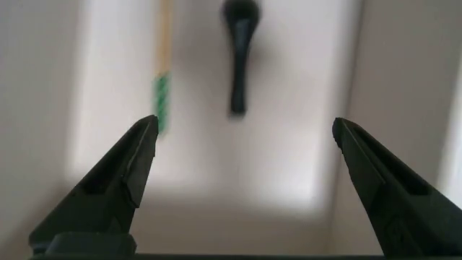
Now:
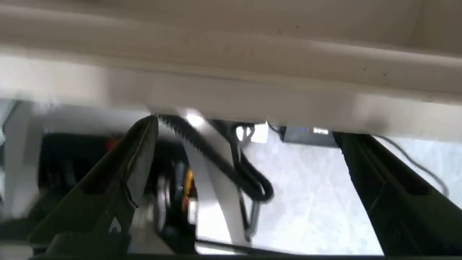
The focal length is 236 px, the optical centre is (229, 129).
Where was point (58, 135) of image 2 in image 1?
out of view
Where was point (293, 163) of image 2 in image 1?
out of view
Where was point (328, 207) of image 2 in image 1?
out of view
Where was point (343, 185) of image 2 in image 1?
out of view
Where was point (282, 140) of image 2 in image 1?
out of view
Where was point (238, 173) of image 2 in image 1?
out of view
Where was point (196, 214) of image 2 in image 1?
out of view
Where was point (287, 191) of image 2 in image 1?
out of view
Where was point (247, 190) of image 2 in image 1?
out of view
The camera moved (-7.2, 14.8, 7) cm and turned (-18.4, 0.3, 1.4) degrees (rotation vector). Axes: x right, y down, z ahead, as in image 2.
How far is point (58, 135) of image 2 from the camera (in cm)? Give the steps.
Match in image 1: out of view, so can't triangulate
Depth by eye ≈ 43.2 cm
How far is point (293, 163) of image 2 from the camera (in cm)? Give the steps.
Match in image 1: out of view, so can't triangulate
Depth by eye ≈ 77.1 cm
